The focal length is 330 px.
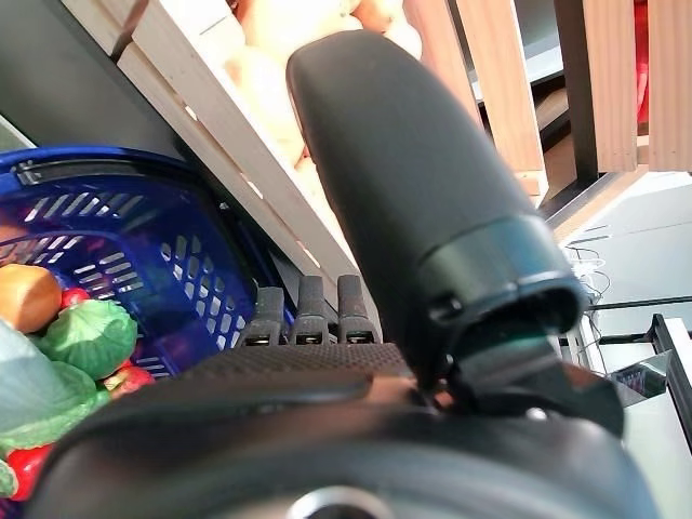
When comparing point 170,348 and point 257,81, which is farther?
point 170,348

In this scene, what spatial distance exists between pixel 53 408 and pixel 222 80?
1.155 feet

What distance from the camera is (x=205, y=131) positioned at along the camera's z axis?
24.4cm

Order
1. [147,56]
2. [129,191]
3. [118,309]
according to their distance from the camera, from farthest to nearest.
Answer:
1. [118,309]
2. [129,191]
3. [147,56]

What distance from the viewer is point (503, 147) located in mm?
503

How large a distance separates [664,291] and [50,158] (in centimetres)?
263.3

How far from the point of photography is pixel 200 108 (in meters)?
0.222

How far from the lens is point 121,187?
0.963 feet

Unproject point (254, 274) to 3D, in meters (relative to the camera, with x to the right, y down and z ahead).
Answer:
(-0.100, 0.023, 0.379)

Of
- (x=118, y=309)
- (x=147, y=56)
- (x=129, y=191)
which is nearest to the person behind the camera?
(x=147, y=56)

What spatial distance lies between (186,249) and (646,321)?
238.3 centimetres

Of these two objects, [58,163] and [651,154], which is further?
[651,154]

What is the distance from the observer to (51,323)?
0.393m

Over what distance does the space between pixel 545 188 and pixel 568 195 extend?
0.035 meters

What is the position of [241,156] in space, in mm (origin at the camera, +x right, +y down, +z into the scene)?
(-73, -72, 241)

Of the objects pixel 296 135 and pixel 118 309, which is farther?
pixel 118 309

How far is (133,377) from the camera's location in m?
0.448

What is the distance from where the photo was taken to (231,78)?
0.210 meters

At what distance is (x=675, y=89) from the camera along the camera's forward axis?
1.219ft

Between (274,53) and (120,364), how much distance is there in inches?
16.03

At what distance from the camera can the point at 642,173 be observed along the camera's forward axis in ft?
1.501

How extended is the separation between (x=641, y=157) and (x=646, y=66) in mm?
124

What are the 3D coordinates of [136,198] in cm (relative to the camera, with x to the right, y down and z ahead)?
(-20.2, -5.5, 32.5)
